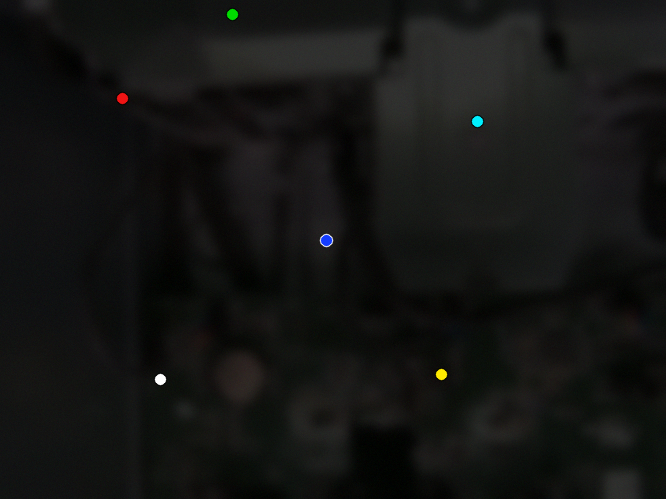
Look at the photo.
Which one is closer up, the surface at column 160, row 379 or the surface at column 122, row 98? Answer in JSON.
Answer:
{"result": "surface at column 122, row 98"}
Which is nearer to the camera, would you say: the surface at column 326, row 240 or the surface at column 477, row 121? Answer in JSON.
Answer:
{"result": "surface at column 477, row 121"}
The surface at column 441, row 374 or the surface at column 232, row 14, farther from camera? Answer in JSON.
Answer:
{"result": "surface at column 441, row 374"}
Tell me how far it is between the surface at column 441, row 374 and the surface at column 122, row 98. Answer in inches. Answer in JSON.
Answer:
{"result_in": 5.8}
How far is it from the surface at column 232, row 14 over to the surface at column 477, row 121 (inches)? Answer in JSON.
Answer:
{"result_in": 2.6}
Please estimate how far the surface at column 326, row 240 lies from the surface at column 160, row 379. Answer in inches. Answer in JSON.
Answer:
{"result_in": 3.4}
